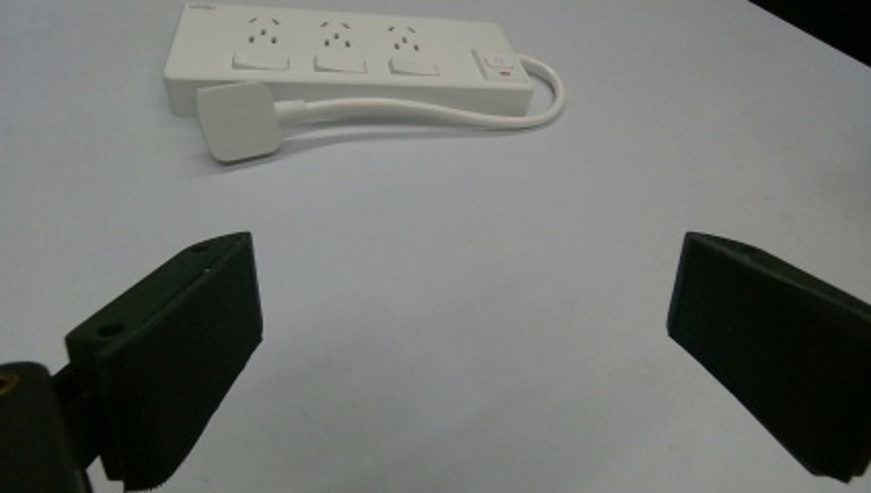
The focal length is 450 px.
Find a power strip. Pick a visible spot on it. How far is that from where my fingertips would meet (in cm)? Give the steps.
Where the fingertips would meet: at (475, 254), depth ~ 11.2 cm
Power strip: at (325, 56), depth ~ 26.0 cm
Forward = object depth - fingertip depth = 26.0 - 11.2 = 14.8 cm
Right of the fingertips ~ -7.4 cm
Down from the fingertips ~ -11.3 cm
Total distance = sqrt(forward**2 + right**2 + down**2) = sqrt(14.8**2 + (-7.4)**2 + (-11.3)**2) = 20.0 cm
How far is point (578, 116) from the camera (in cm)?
30.6
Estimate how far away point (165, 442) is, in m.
0.064
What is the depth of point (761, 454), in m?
0.177
